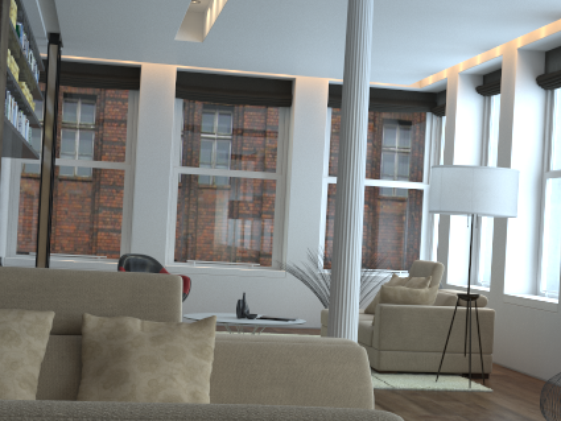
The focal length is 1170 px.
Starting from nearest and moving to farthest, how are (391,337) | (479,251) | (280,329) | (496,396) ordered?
(496,396) < (391,337) < (479,251) < (280,329)

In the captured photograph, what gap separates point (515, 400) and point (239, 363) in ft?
14.2

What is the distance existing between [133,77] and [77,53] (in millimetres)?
985

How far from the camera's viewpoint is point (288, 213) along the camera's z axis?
14062 millimetres

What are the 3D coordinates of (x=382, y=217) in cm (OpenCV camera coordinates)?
(127, 8, 1456)

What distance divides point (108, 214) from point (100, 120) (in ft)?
3.66

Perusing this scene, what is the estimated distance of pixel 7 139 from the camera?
365 inches

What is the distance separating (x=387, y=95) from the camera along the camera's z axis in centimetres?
1452

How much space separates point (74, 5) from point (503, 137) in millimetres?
4163

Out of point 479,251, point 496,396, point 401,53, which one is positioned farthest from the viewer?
point 479,251

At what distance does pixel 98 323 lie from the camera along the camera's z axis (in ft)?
15.0

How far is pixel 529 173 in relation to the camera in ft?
36.1

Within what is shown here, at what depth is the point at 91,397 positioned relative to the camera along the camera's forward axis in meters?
4.35

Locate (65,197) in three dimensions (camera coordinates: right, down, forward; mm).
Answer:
(-2515, -152, 13986)

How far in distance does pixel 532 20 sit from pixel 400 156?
5212 mm

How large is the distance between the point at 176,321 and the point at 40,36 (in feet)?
26.4

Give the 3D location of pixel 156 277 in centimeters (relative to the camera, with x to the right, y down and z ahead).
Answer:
(-50, 27, 475)

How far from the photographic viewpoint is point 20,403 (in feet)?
4.10

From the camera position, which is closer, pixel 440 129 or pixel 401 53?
pixel 401 53

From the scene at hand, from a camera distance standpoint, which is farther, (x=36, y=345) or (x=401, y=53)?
(x=401, y=53)

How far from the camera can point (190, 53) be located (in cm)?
1266

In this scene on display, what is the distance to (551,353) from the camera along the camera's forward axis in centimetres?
969

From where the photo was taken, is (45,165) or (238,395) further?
(45,165)
